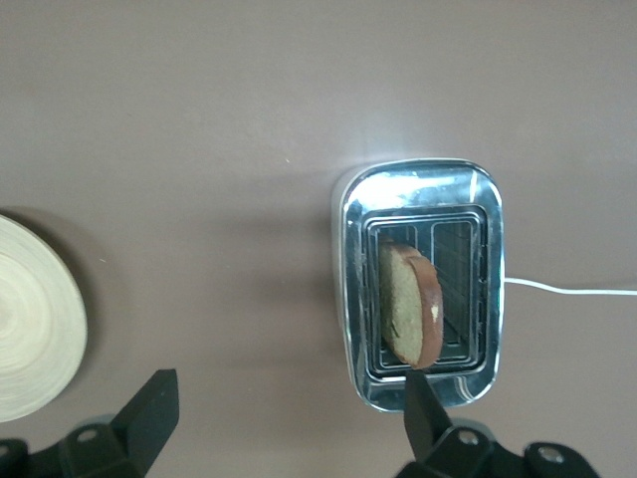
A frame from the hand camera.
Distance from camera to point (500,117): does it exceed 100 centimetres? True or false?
false
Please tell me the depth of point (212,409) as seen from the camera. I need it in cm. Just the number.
57.9
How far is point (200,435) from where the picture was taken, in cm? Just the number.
58.6
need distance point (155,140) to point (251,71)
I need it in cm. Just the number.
15.7
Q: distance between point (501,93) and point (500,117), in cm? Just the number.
3.1
